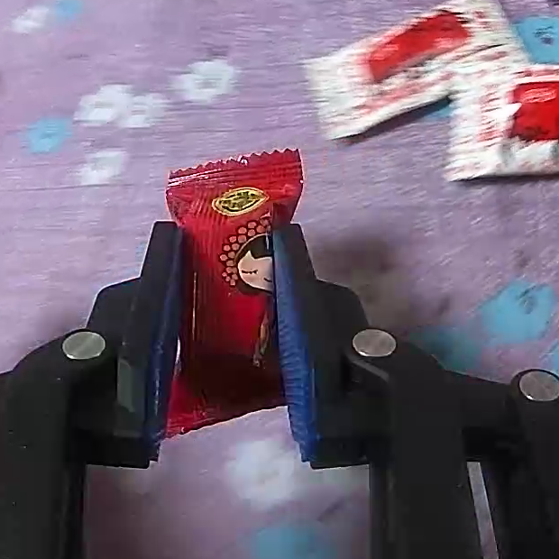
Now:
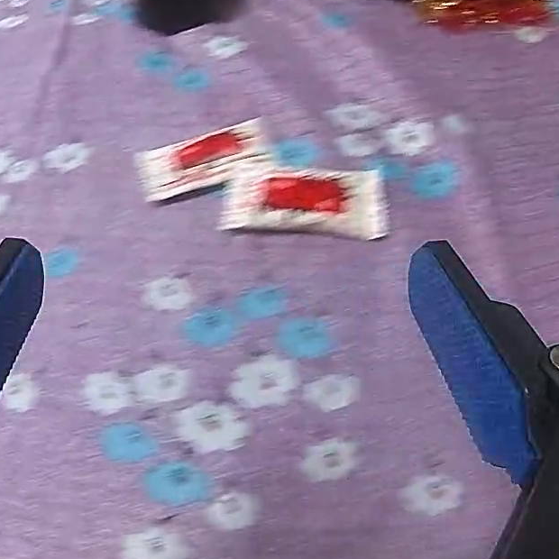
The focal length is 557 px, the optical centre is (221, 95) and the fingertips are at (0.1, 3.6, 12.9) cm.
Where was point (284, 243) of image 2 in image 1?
[551, 199]
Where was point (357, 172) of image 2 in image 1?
out of view
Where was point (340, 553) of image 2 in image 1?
out of view
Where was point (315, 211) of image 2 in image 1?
out of view
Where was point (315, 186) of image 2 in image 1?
out of view
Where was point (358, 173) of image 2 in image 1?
out of view
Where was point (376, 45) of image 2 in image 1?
out of view
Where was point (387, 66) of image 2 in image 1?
out of view
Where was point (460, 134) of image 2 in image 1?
out of view
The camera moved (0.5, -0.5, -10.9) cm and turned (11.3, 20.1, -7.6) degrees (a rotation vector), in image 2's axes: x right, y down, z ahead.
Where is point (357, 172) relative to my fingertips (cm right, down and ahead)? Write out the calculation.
Match in image 1: out of view, so can't triangulate
Estimated depth ~ 27.5 cm
Right of the camera ~ 6.9 cm
Down from the camera ~ 3.9 cm
Offset = (right, down, depth) - fingertips = (6.9, 3.9, 27.5) - (0.1, 3.6, 12.9) = (6.8, 0.3, 14.6) cm
Between the fingers? no
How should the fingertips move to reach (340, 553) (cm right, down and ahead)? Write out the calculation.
Match in image 1: out of view, so can't triangulate
Estimated depth ~ 14.3 cm
Right of the camera ~ 4.2 cm
Down from the camera ~ 16.1 cm
Offset = (right, down, depth) - fingertips = (4.2, 16.1, 14.3) - (0.1, 3.6, 12.9) = (4.1, 12.5, 1.4) cm
Between the fingers? no
